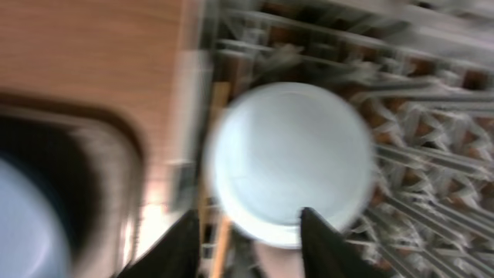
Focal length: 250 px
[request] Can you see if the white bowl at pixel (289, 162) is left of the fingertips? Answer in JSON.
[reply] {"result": false}
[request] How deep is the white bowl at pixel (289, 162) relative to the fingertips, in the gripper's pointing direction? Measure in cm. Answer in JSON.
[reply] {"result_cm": 5.6}
